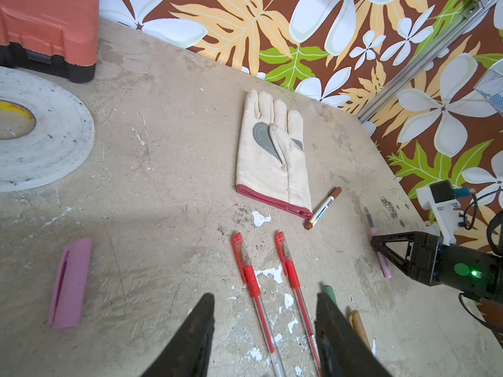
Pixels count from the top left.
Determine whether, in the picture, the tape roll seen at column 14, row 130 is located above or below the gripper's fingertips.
Above.

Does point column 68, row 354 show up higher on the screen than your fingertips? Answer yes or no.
No.

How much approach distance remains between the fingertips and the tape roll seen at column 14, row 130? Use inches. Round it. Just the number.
5

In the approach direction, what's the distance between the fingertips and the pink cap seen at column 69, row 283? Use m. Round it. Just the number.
0.04

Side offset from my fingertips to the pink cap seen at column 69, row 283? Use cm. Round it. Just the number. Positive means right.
-13

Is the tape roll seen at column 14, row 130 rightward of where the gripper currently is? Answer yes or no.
No.

